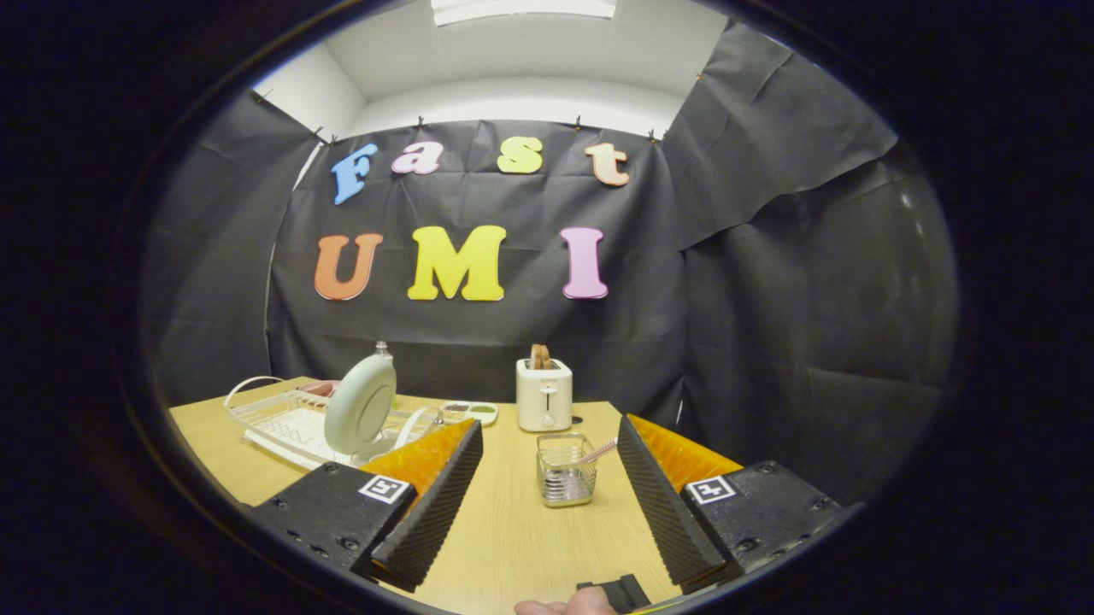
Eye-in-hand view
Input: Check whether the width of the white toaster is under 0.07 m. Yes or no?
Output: no
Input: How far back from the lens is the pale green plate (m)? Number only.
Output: 0.293
